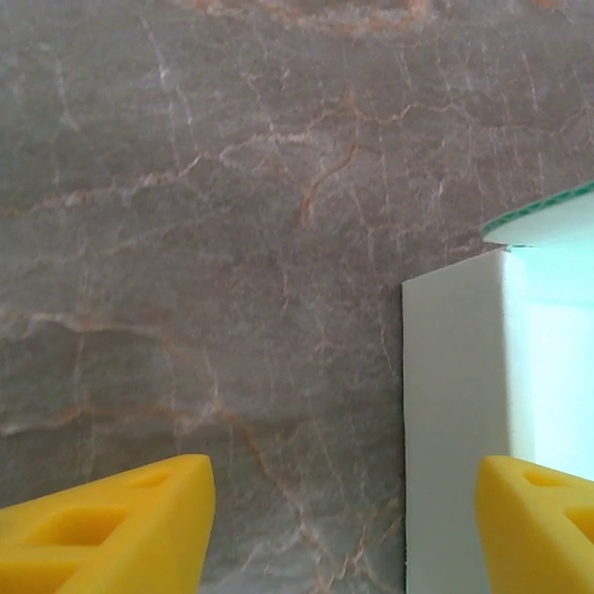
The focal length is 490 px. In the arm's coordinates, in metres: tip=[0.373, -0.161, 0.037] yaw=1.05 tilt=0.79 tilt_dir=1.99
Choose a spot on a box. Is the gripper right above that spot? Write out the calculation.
Box: at (592, 384)
Spot straight below the gripper: (290, 459)
Offset right in the image ~ 0.112 m
Offset up in the image ~ 0.016 m
Image right, in the arm's axes = (cos(yaw), sin(yaw)) = (cos(1.05), sin(1.05)) = (0.498, 0.867)
Image up, in the arm's axes = (-sin(yaw), cos(yaw)) = (-0.867, 0.498)
Move = offset right * image right + offset up * image up = 0.112 * (0.498, 0.867) + 0.016 * (-0.867, 0.498) = (0.042, 0.105) m
Target = tip + move = (0.373, -0.161) + (0.042, 0.105) = (0.415, -0.056) m
Length of the move = sqrt(0.042**2 + 0.105**2) = 0.113 m
Lined up (within 0.02 m)? 0.113 >= 0.02, so no
